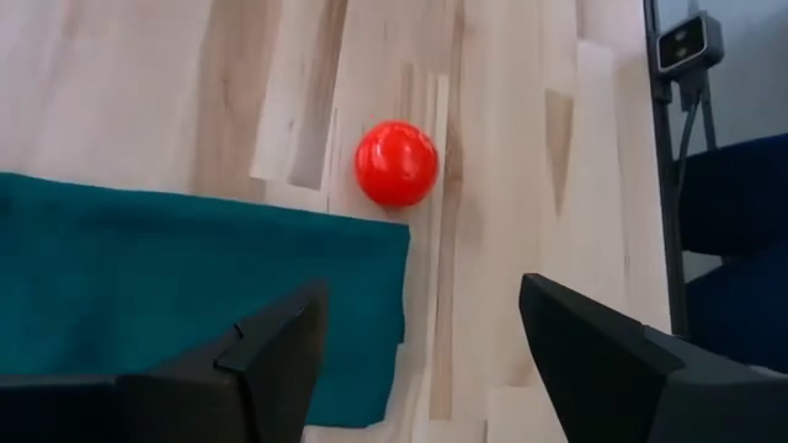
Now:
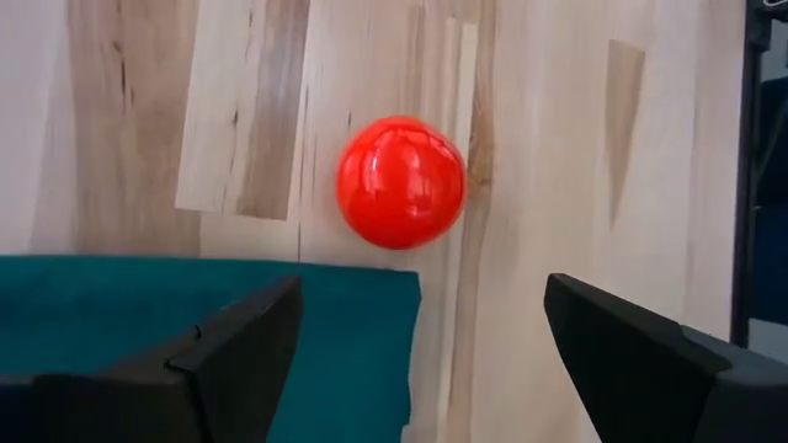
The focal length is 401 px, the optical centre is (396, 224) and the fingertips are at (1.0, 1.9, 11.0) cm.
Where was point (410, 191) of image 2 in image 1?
[403, 165]
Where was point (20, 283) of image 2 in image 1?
[158, 206]
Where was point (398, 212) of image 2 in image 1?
[394, 178]
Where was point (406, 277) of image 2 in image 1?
[400, 228]
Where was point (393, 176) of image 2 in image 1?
[391, 155]
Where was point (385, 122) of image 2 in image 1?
[386, 123]
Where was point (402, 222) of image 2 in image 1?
[397, 184]
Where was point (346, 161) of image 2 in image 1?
[360, 150]
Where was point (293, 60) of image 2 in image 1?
[328, 93]
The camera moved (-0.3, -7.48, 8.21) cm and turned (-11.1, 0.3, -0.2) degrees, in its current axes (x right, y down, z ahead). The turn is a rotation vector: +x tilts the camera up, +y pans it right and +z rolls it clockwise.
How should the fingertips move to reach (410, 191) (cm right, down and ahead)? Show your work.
In image 1: (403, 165)
Lens distortion: small
Without the rotation = (403, 165) rotated by (11.1, -0.3, 0.2) degrees = (402, 82)
Disparity in y = 82 - 191 = -109 px
Pixels from centre = 82 - 224 = -142 px
Depth = (focal length · move down - pixels from centre · move ahead) / disparity = (401 · (-7.48) - (-142) · 8.21) / (-109) = (-2999.48 - (-1165.82)) / (-109) = -1833.66 / (-109) = 16.8 cm
Right of the camera = (x - centre x) · depth / focal length = (410 - 396) · 16.8 / 401 = 0.6 cm
Down from the camera = (y - centre y) · depth / focal length = (191 - 224) · 16.8 / 401 = -1.4 cm
Offset = (right, down, depth) - fingertips = (0.6, -1.4, 16.8) - (1.0, 1.9, 11.0) = (-0.4, -3.3, 5.8) cm
Between the fingers? no
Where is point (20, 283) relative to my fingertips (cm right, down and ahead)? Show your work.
In image 1: (158, 206)
Lens distortion: small
Without the rotation = (158, 206) rotated by (11.1, -0.3, 0.2) degrees = (149, 125)
Disparity in y = 125 - 283 = -158 px
Pixels from centre = 125 - 224 = -99 px
Depth = (focal length · move down - pixels from centre · move ahead) / disparity = (401 · (-7.48) - (-99) · 8.21) / (-158) = (-2999.48 - (-812.79)) / (-158) = -2186.69 / (-158) = 13.8 cm
Right of the camera ≈ -13.1 cm
Down from the camera ≈ 2.1 cm
Offset = (right, down, depth) - fingertips = (-13.1, 2.1, 13.8) - (1.0, 1.9, 11.0) = (-14.1, 0.2, 2.8) cm
Between the fingers? no
